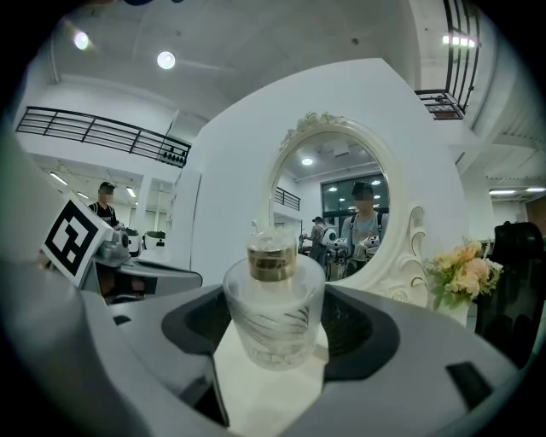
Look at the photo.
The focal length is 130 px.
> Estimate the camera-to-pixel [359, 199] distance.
Approx. 0.36 meters
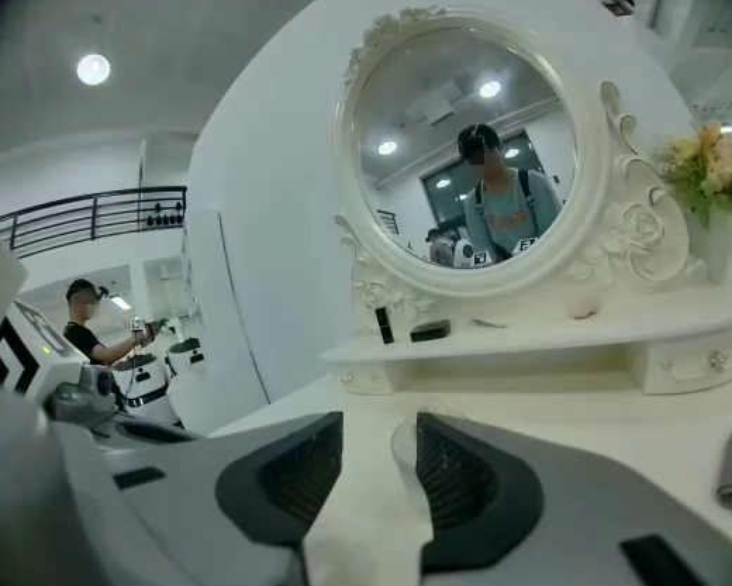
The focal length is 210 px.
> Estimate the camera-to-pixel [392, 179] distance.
Approx. 0.46 meters
